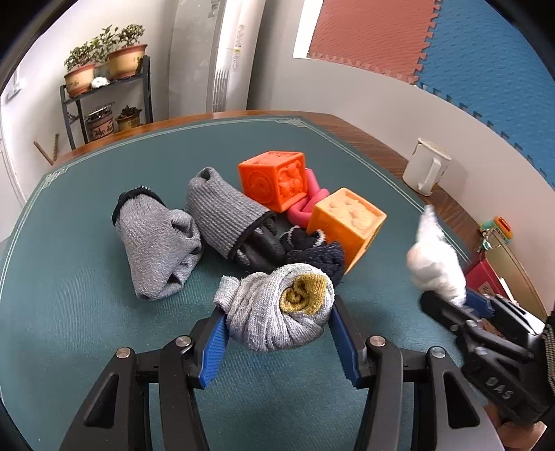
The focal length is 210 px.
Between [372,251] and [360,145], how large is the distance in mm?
388

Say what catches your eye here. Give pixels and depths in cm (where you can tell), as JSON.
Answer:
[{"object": "lighter orange cube", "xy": [347, 219], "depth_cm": 17.9}, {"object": "dark navy sock", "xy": [317, 252], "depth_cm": 15.1}, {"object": "darker orange cube", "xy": [274, 179], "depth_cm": 20.3}, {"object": "green worktop", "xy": [69, 312]}]

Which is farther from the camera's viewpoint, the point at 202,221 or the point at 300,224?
the point at 300,224

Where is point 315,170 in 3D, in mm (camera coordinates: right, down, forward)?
(59, -121, 337)

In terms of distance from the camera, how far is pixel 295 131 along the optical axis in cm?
46.8

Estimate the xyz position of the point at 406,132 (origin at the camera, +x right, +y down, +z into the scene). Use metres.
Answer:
(0.373, -0.327, 0.486)

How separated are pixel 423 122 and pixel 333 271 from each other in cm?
57.7

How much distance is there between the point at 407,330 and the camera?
16.6 centimetres

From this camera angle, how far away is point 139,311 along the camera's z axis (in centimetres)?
14.4

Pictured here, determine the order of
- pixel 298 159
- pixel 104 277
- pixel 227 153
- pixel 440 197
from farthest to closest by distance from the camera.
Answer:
1. pixel 440 197
2. pixel 227 153
3. pixel 298 159
4. pixel 104 277

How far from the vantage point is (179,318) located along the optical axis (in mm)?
148

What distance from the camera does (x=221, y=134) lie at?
0.398 meters

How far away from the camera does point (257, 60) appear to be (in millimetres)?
1053

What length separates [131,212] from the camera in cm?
15.0

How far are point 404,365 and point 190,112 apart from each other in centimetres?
141.8

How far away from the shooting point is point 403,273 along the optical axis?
0.214 meters

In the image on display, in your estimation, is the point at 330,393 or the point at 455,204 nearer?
the point at 330,393

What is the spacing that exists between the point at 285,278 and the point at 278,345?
0.033m
